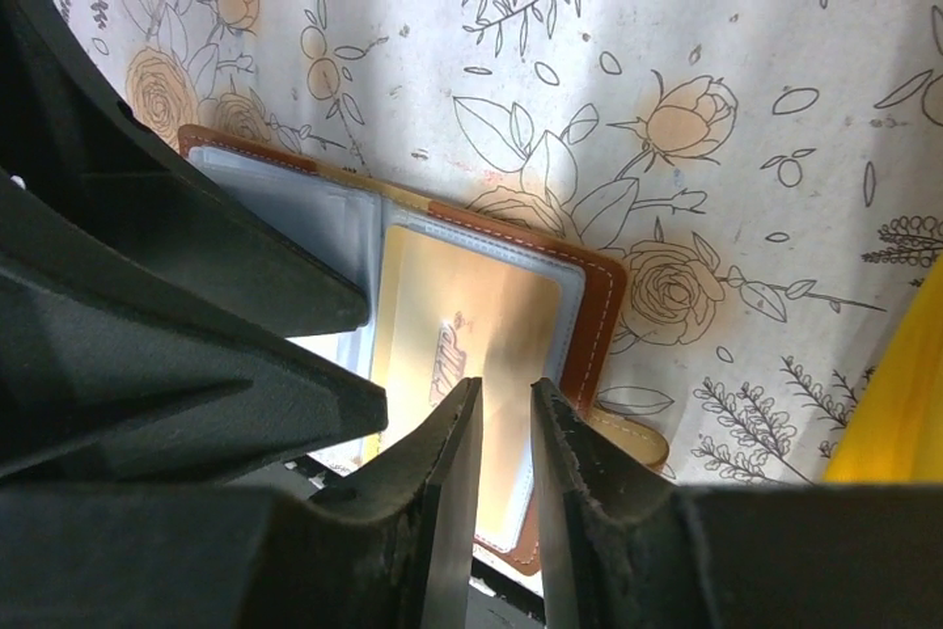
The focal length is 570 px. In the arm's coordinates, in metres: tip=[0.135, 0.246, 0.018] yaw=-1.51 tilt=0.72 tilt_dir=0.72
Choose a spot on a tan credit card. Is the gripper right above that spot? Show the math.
Tan credit card: at (466, 320)
Where the gripper would land: (518, 379)
Error right in the picture ≈ -0.016 m
Error up in the picture ≈ 0.015 m
Picture right, in the arm's axes = (cos(yaw), sin(yaw)) = (cos(-1.51), sin(-1.51)) = (0.061, -0.998)
Picture up, in the arm's axes = (-sin(yaw), cos(yaw)) = (0.998, 0.061)
Move = error right * picture right + error up * picture up = -0.016 * (0.061, -0.998) + 0.015 * (0.998, 0.061) = (0.014, 0.017) m
Goal = tip + move = (0.135, 0.246) + (0.014, 0.017) = (0.149, 0.263) m
Distance to move = sqrt(0.014^2 + 0.017^2) = 0.022 m
Lined up (within 0.02 m)? 0.022 >= 0.02, so no
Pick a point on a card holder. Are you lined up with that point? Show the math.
Card holder: at (342, 212)
Where the gripper would land: (518, 379)
Error right in the picture ≈ -0.058 m
Error up in the picture ≈ 0.043 m
Picture right, in the arm's axes = (cos(yaw), sin(yaw)) = (cos(-1.51), sin(-1.51)) = (0.061, -0.998)
Picture up, in the arm's axes = (-sin(yaw), cos(yaw)) = (0.998, 0.061)
Move = error right * picture right + error up * picture up = -0.058 * (0.061, -0.998) + 0.043 * (0.998, 0.061) = (0.039, 0.061) m
Goal = tip + move = (0.135, 0.246) + (0.039, 0.061) = (0.174, 0.307) m
Distance to move = sqrt(0.039^2 + 0.061^2) = 0.072 m
Lined up (within 0.02 m)? 0.072 >= 0.02, so no
